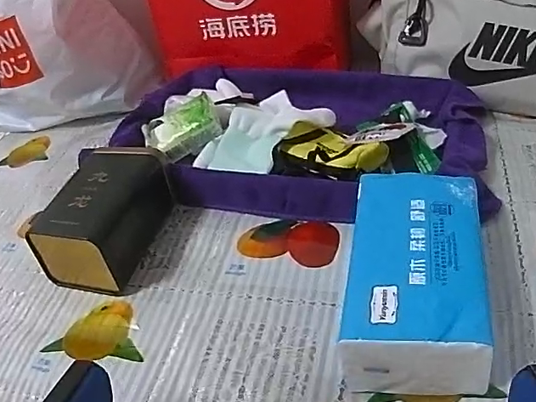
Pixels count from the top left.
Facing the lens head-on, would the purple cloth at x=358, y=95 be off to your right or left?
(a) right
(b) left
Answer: (b) left
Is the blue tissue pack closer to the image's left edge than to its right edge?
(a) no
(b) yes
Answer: (a) no
